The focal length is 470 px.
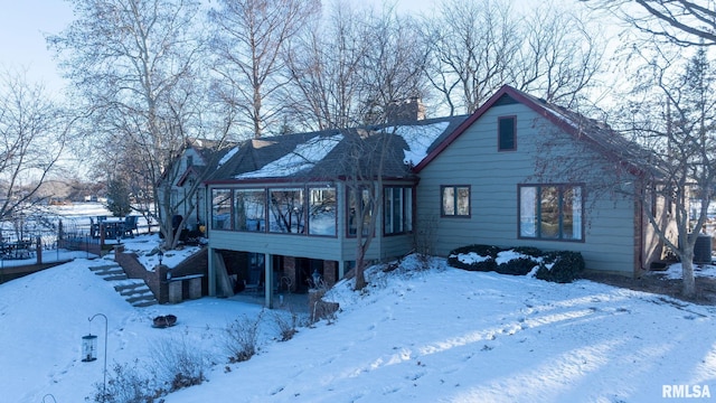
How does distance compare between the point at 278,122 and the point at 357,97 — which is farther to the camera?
the point at 278,122

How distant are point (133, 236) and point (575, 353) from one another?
79.6ft

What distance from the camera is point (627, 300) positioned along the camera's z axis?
32.7ft

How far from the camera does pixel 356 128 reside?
1256cm

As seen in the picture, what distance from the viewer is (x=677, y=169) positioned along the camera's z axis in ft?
33.3

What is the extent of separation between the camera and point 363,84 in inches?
523

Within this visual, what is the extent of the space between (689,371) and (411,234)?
9.91 meters

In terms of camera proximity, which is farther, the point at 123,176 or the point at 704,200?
the point at 123,176

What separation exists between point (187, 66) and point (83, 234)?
10449 millimetres

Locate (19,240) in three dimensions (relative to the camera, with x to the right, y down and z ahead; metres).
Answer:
(-15.41, 1.76, 21.30)

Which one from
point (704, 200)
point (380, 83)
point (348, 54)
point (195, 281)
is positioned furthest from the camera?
point (195, 281)

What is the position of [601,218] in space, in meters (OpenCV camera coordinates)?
(6.45, 0.46, 12.40)

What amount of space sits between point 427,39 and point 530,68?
10649 millimetres

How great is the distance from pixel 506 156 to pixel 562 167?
1.79m

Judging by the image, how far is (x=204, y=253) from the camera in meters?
18.4

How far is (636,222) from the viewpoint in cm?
1201

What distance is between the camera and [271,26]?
29.1m

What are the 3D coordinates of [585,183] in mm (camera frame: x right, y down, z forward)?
(5926, -481, 12172)

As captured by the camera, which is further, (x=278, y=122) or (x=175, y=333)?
(x=278, y=122)

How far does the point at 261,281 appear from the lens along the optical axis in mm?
18797

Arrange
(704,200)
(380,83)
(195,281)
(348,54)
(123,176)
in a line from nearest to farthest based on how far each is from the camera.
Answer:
(704,200)
(380,83)
(348,54)
(195,281)
(123,176)

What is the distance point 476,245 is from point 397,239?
2633 millimetres

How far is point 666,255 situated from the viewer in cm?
1516
